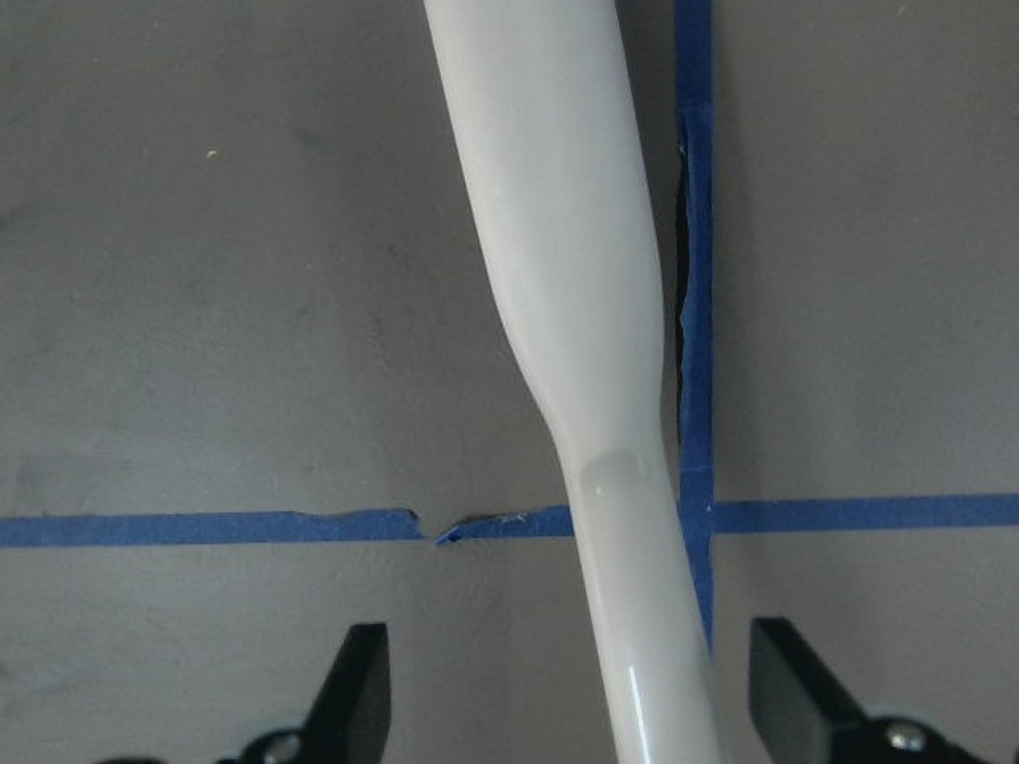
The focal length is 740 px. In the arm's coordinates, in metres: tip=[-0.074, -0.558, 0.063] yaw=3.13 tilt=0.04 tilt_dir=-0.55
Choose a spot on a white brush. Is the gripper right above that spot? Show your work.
White brush: at (535, 83)
Going straight down, the gripper lands at: (561, 558)
Gap right in the image ≈ -0.004 m
Gap up in the image ≈ 0.121 m
Image right, in the arm's axes = (cos(yaw), sin(yaw)) = (cos(3.13), sin(3.13)) = (-1.000, 0.012)
Image up, in the arm's axes = (-sin(yaw), cos(yaw)) = (-0.012, -1.000)
Move = gap right × image right + gap up × image up = -0.004 × (-1.000, 0.012) + 0.121 × (-0.012, -1.000) = (0.003, -0.121) m
Target = tip + move = (-0.074, -0.558) + (0.003, -0.121) = (-0.071, -0.679) m
Length of the move = √(0.003² + (-0.121)²) = 0.121 m
Lined up (within 0.02 m)? 0.121 ≥ 0.02, so no
